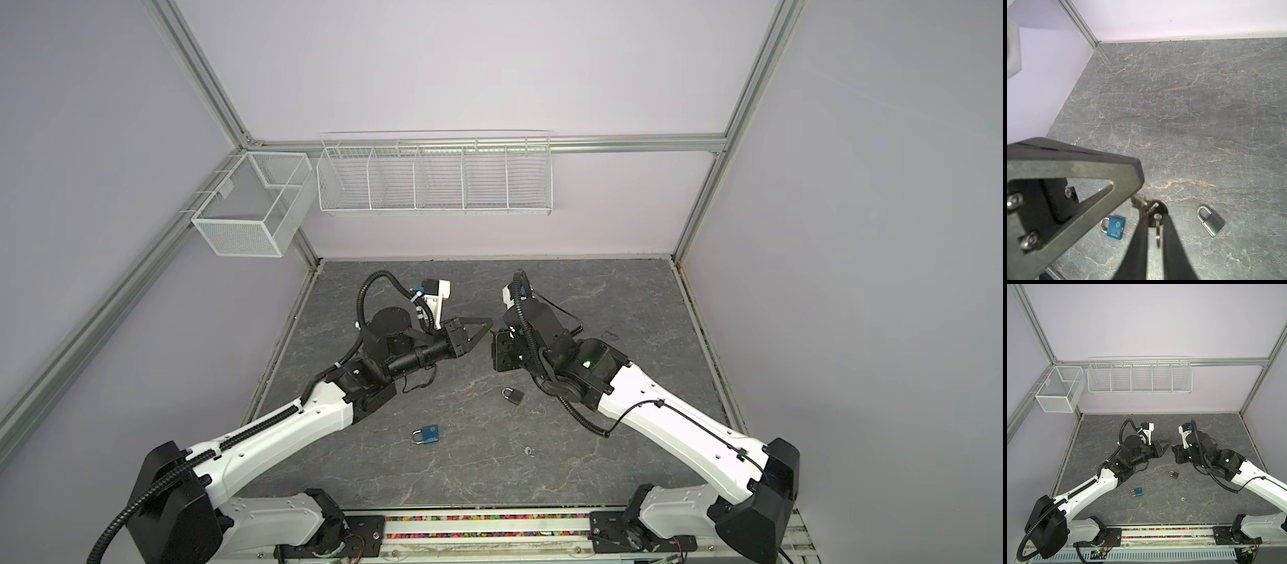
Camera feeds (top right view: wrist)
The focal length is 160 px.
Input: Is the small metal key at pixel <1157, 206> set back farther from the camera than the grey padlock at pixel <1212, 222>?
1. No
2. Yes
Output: 1
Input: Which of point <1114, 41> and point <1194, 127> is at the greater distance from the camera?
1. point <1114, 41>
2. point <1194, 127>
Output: 1
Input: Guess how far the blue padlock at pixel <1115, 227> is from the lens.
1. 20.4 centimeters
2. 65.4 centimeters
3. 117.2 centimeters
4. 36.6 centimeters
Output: 4
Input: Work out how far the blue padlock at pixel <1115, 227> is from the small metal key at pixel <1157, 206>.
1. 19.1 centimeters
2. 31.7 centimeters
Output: 2
